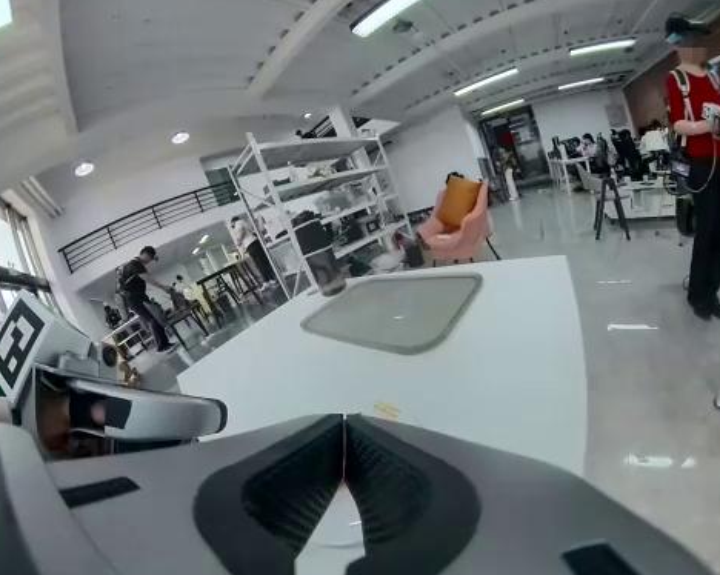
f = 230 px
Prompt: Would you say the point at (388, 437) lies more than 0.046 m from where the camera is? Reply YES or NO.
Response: YES

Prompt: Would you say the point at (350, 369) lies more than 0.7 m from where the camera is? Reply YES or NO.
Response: NO

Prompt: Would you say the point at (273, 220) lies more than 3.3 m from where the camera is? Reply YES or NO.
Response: NO

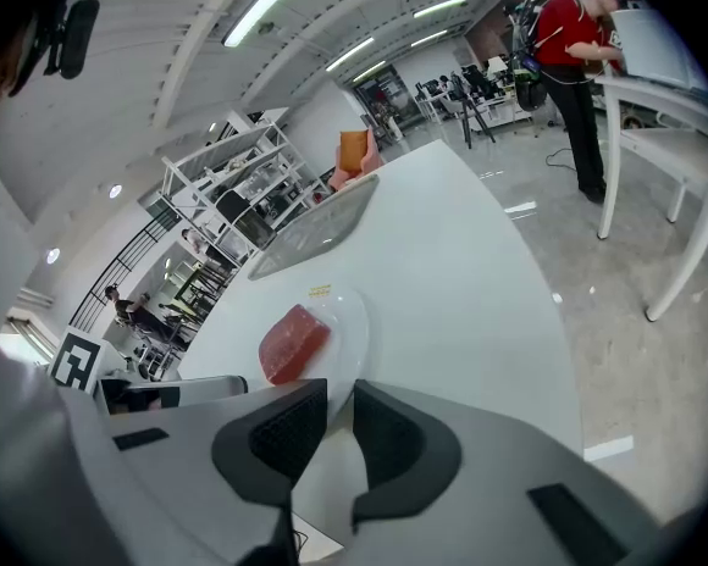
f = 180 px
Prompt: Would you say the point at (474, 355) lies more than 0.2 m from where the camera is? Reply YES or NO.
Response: NO

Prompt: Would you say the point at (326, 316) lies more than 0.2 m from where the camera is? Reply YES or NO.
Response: NO

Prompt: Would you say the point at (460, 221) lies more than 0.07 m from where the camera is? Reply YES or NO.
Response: YES

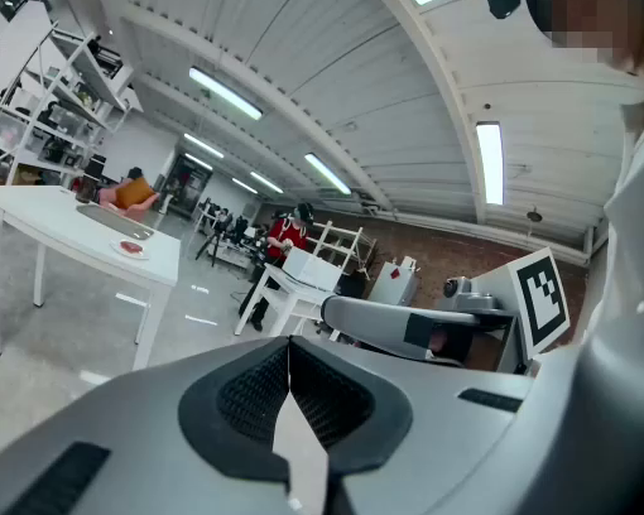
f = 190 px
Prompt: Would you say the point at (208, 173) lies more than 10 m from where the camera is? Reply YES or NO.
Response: NO

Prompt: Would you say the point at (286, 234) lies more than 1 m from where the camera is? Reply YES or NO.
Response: YES

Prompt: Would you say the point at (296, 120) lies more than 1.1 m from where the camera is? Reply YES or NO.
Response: YES

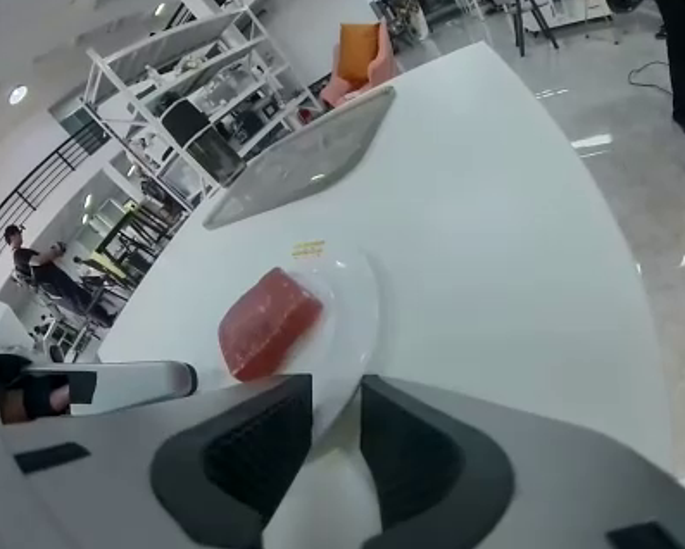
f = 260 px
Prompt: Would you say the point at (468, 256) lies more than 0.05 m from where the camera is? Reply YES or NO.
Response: YES

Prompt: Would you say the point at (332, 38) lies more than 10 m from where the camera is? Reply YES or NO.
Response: NO

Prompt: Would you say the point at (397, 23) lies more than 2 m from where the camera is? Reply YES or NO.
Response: YES

